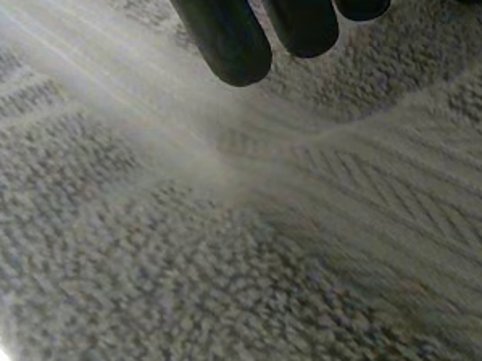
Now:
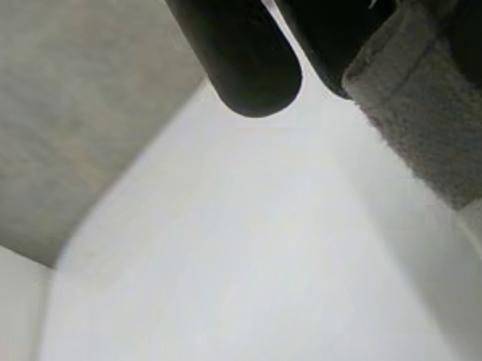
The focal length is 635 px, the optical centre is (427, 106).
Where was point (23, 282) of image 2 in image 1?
out of view
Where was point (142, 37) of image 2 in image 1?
out of view
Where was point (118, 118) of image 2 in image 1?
out of view
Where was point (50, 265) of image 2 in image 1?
out of view
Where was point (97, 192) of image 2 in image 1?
out of view
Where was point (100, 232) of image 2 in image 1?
out of view
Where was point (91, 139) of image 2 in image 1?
out of view
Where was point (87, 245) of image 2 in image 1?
out of view
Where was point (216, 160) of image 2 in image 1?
out of view
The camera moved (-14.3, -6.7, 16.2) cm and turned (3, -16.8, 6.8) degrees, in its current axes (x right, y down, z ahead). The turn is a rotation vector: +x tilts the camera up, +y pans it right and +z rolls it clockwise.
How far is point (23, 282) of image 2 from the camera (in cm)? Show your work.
In image 1: out of view, so can't triangulate
Depth ≈ 50.2 cm
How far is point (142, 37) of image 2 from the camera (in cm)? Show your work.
In image 1: out of view, so can't triangulate
Depth ≈ 52.2 cm
